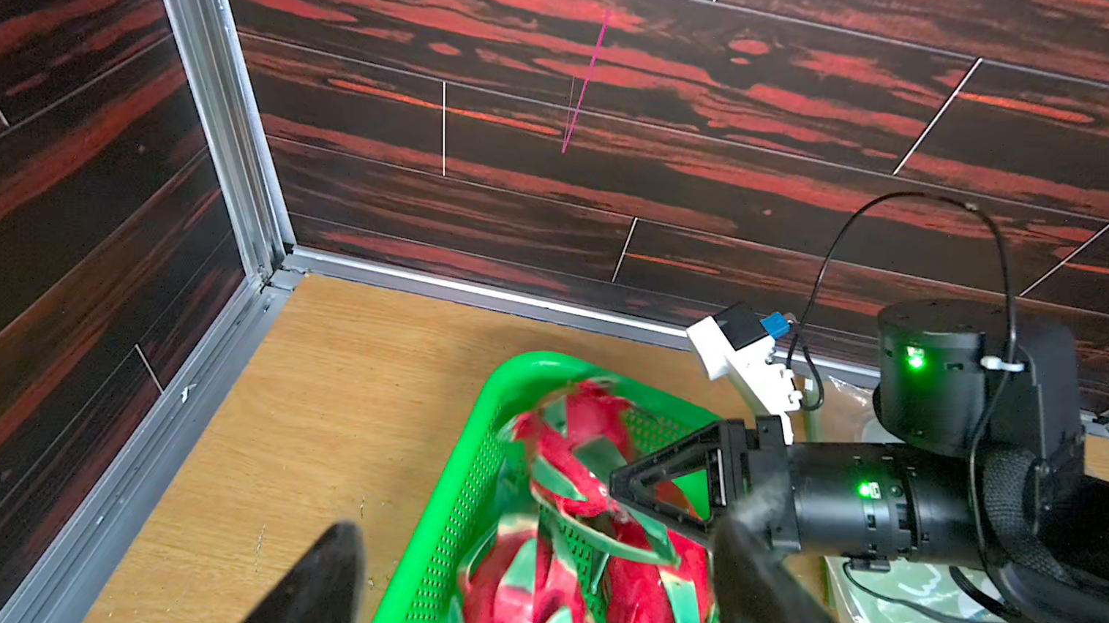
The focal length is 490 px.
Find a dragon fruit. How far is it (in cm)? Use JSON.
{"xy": [520, 618], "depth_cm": 32.8}
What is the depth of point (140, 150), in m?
0.448
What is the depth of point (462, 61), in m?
0.451
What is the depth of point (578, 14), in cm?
41.0
